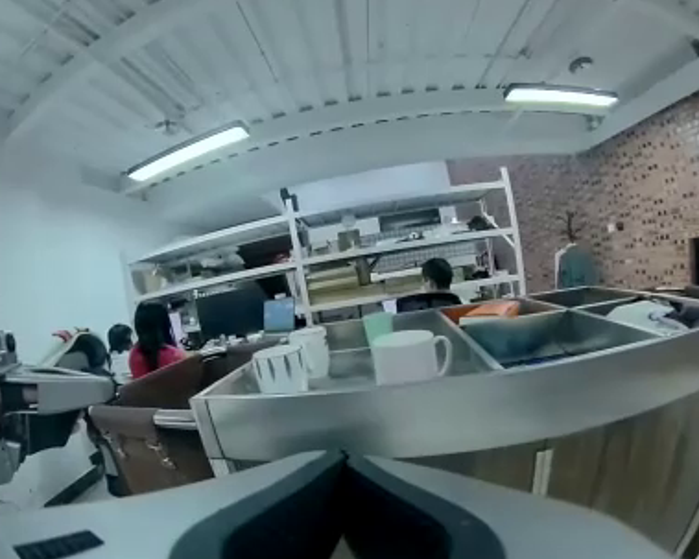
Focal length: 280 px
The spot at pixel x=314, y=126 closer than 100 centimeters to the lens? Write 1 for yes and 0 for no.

0

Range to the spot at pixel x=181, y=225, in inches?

147.9 inches from the camera.

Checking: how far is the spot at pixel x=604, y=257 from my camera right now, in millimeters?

Estimated at 2663 millimeters.

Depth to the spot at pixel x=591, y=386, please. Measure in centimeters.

The depth is 19.9 centimeters.

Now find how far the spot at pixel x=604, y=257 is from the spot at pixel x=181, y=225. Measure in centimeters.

Roughly 564.2 centimeters in a straight line.

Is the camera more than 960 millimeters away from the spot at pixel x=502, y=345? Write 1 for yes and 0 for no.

0

